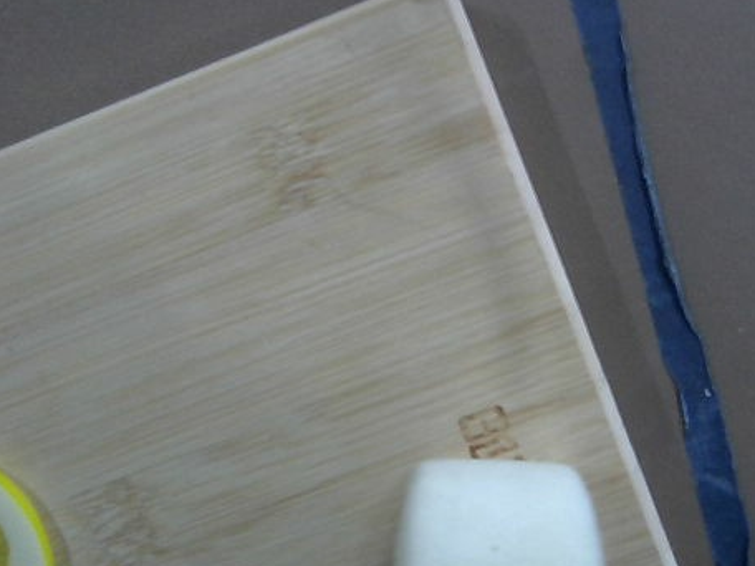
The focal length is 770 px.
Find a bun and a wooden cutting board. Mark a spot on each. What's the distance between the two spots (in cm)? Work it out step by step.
Bun: pixel (497, 546), depth: about 13.2 cm
Wooden cutting board: pixel (250, 298), depth: about 16.1 cm
Gap across the image: about 6.4 cm
Depth gap = 16.1 - 13.2 = 2.9 cm
Total distance = sqrt(gap across the image^2 + depth gap^2) = sqrt(6.4^2 + 2.9^2) = 7.0 cm
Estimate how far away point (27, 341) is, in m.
0.16
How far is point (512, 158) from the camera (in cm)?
16.0
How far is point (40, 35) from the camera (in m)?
0.17
